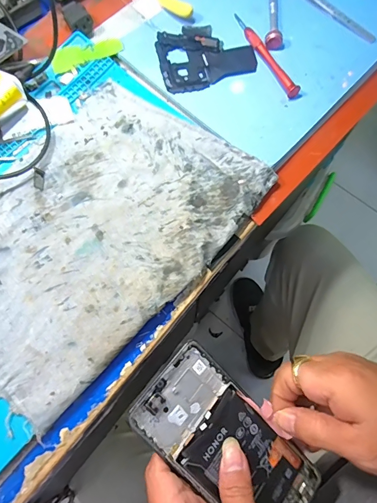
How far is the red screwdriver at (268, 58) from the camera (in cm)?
37.3
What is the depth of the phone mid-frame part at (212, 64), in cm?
37.4
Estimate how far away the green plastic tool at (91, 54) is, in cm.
36.9
